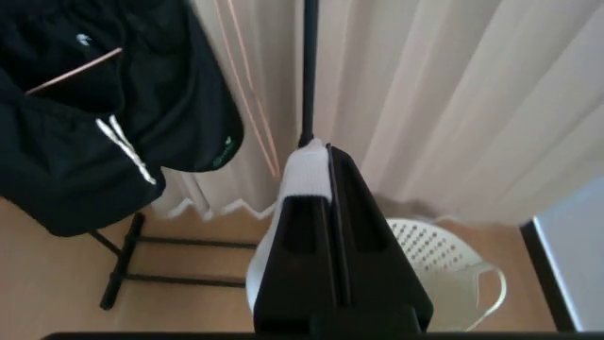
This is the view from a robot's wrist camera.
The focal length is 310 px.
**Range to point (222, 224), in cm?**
Around 141.4cm.

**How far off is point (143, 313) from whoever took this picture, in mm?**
1193mm or so.

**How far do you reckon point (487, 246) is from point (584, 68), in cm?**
They're about 91.6cm apart.

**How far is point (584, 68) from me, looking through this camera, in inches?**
Roughly 27.5in.

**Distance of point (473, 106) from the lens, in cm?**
It's 81.8cm away.

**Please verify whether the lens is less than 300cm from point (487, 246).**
yes

